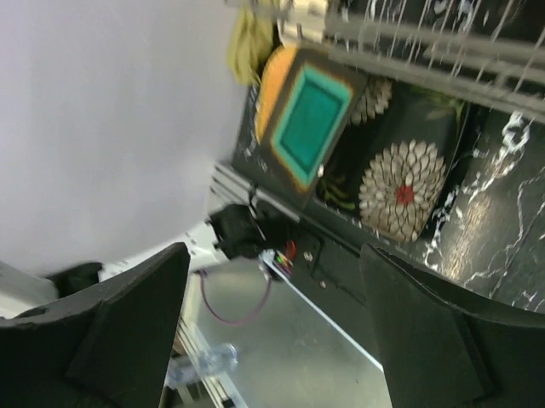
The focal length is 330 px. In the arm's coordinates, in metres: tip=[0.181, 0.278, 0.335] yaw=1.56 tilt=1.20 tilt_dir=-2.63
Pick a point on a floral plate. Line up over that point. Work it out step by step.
Floral plate: at (400, 191)
Spot straight below the gripper: (520, 237)
Gap right in the image ≈ -0.128 m
Gap up in the image ≈ 0.060 m
Image right, in the arm's axes = (cos(yaw), sin(yaw)) = (cos(1.56), sin(1.56)) = (0.011, 1.000)
Image up, in the arm's axes = (-sin(yaw), cos(yaw)) = (-1.000, 0.011)
Move = gap right * image right + gap up * image up = -0.128 * (0.011, 1.000) + 0.060 * (-1.000, 0.011) = (-0.061, -0.127) m
Target = tip + move = (0.181, 0.278) + (-0.061, -0.127) = (0.120, 0.151) m
Distance to move = sqrt((-0.061)^2 + (-0.127)^2) = 0.141 m
Lined up before moving (within 0.02 m)? 0.141 >= 0.02, so no
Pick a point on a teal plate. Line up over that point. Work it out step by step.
Teal plate: at (311, 115)
Spot straight below the gripper: (520, 237)
Gap right in the image ≈ -0.260 m
Gap up in the image ≈ 0.194 m
Image right, in the arm's axes = (cos(yaw), sin(yaw)) = (cos(1.56), sin(1.56)) = (0.011, 1.000)
Image up, in the arm's axes = (-sin(yaw), cos(yaw)) = (-1.000, 0.011)
Move = gap right * image right + gap up * image up = -0.260 * (0.011, 1.000) + 0.194 * (-1.000, 0.011) = (-0.197, -0.258) m
Target = tip + move = (0.181, 0.278) + (-0.197, -0.258) = (-0.016, 0.020) m
Distance to move = sqrt((-0.197)^2 + (-0.258)^2) = 0.325 m
Lined up before moving (within 0.02 m)? 0.325 >= 0.02, so no
